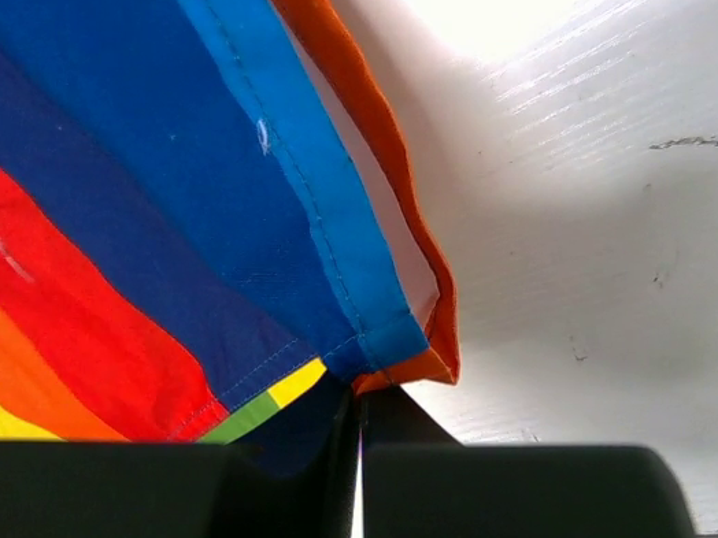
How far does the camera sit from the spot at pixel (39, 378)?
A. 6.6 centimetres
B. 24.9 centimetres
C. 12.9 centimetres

B.

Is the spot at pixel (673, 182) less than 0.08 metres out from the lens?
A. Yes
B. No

B.

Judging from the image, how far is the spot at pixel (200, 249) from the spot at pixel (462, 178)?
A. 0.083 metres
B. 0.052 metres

A.

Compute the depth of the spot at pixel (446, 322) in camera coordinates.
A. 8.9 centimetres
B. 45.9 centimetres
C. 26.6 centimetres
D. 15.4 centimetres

D.

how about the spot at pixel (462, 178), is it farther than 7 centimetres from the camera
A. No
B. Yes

B.

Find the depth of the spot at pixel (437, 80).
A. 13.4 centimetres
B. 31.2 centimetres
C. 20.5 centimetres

A.

